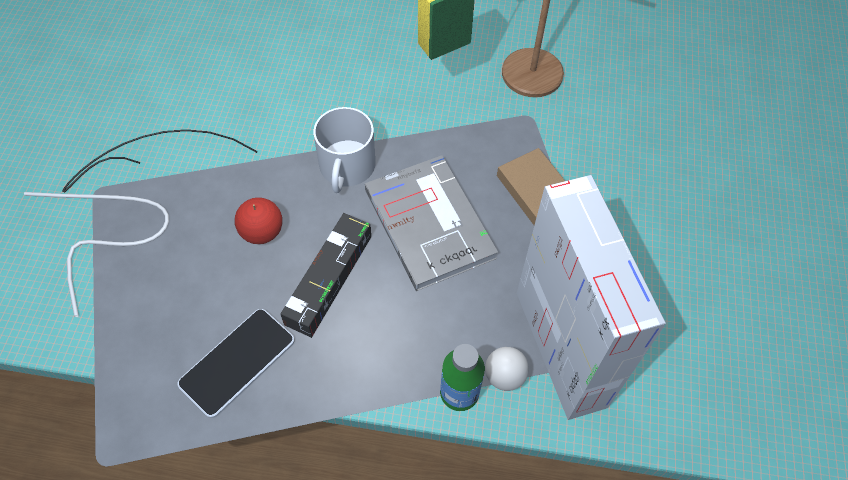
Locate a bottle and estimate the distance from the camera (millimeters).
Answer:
[462, 378], 926 millimeters

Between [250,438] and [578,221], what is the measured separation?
1.03 metres

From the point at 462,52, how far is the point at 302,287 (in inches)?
20.72

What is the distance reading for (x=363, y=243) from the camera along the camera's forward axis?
1114 mm

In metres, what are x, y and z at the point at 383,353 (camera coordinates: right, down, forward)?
(-0.055, 0.153, 1.049)

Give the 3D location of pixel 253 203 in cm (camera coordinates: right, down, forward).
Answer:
(-24.0, -5.1, 109.5)

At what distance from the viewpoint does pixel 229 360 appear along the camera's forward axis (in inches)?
40.63

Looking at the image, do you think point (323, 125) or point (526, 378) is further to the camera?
point (323, 125)

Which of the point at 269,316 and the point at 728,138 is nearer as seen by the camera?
the point at 269,316

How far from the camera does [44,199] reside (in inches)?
45.91

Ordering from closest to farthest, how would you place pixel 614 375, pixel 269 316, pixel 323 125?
pixel 614 375 → pixel 269 316 → pixel 323 125

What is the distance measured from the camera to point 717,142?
1.24 metres

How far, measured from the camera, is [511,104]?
4.175 ft

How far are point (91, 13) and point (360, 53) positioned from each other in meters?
0.48

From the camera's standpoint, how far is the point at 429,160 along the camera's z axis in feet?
3.90

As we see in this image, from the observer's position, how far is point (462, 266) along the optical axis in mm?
1096

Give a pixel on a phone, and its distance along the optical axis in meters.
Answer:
(235, 363), 1.030 meters

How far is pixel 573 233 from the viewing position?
83.5 cm

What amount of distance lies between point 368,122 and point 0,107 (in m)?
0.61
